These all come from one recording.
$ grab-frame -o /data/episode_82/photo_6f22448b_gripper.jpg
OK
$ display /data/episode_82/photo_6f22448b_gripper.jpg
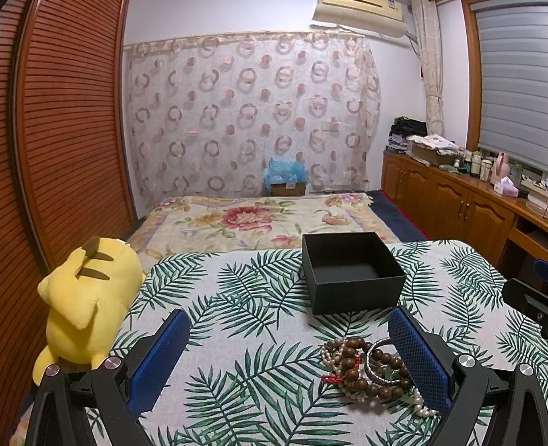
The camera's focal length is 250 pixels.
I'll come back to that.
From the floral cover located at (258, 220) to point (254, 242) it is 24 cm.
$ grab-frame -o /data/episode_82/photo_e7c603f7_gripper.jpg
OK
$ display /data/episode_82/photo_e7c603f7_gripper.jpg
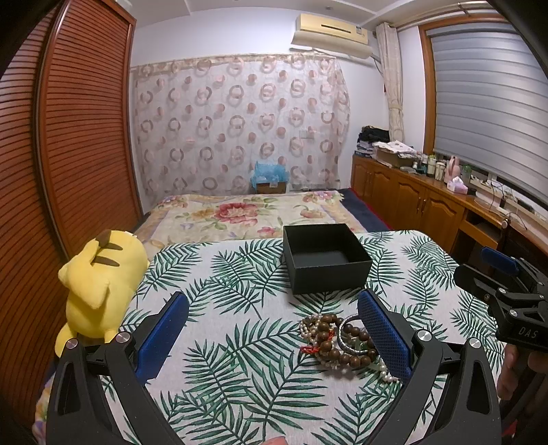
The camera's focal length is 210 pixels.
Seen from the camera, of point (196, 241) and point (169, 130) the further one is point (169, 130).
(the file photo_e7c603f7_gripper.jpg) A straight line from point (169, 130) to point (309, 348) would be 222 cm long.
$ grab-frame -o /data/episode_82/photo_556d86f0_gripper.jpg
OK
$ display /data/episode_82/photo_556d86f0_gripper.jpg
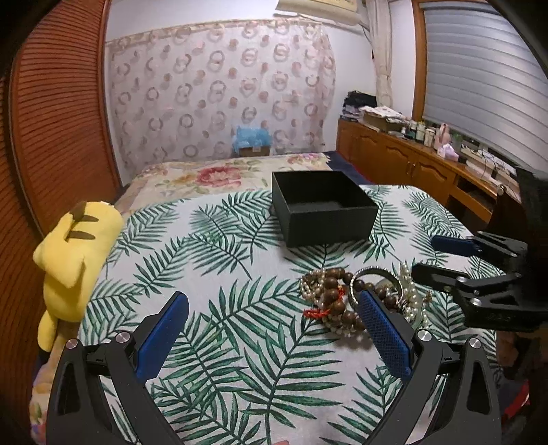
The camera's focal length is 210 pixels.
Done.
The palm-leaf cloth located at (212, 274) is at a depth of 24 cm.
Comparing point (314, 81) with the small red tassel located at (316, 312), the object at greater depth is point (314, 81).
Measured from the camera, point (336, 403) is 13 cm away.
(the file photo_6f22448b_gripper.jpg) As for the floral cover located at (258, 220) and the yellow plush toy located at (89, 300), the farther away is the floral cover.
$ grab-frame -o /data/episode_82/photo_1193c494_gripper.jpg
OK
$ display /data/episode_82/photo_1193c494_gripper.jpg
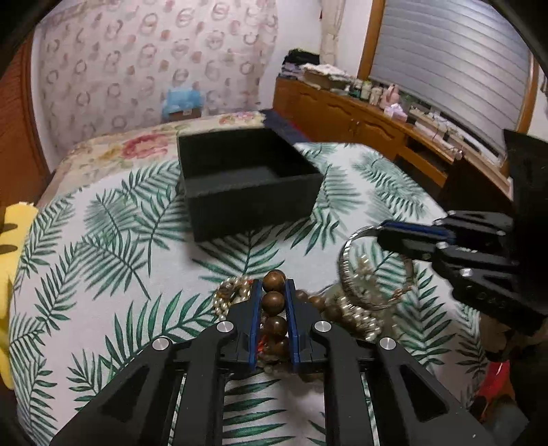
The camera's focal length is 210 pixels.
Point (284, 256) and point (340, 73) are 187 cm apart.
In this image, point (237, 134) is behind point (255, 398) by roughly 14 cm.
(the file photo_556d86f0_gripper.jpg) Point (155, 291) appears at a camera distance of 21 cm.
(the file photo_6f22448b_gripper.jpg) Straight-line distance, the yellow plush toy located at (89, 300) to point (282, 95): 204 cm.
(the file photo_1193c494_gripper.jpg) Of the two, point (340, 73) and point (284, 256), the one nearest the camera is point (284, 256).
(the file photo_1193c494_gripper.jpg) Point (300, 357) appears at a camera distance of 7 cm.
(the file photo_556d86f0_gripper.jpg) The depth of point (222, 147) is 197 cm.
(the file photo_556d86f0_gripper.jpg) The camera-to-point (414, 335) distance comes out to 6 cm.
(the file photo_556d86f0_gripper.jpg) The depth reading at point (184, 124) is 171 cm.
